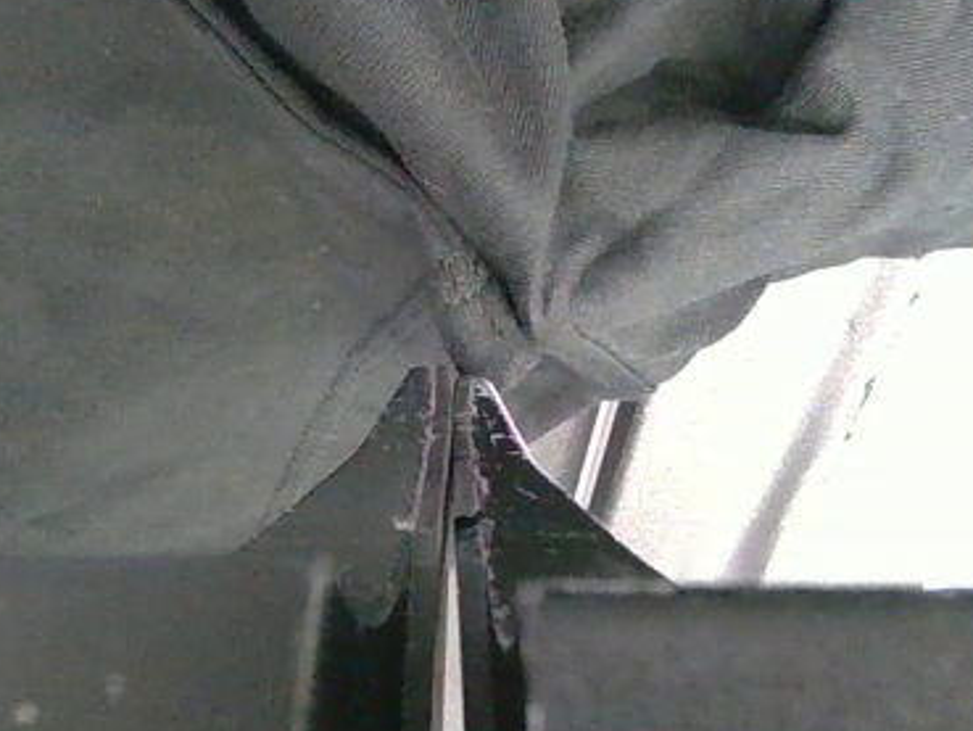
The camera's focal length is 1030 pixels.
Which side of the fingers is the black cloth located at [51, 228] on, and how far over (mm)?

Left by 76 mm

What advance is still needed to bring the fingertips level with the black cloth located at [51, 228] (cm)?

4.6 cm

